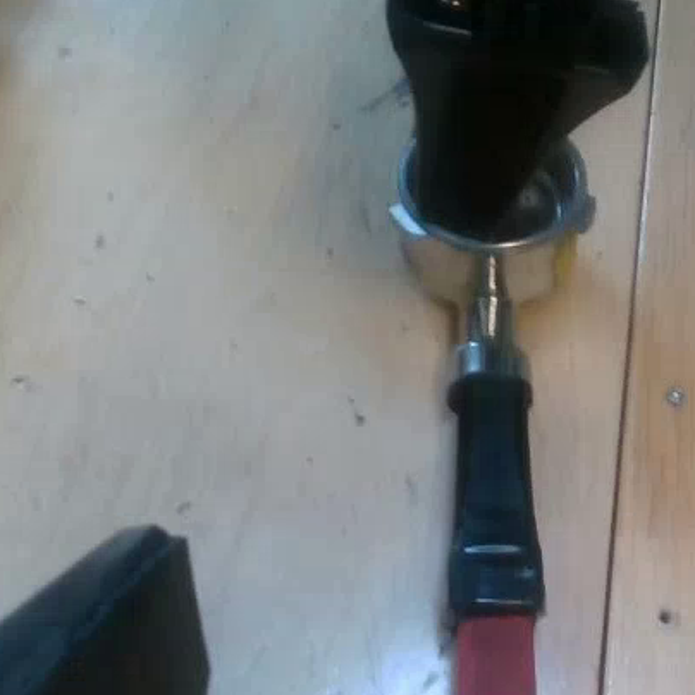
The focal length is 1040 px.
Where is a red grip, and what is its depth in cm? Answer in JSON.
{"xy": [496, 663], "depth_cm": 27.0}
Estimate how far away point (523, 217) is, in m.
0.312
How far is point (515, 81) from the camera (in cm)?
21.2
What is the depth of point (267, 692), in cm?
28.0
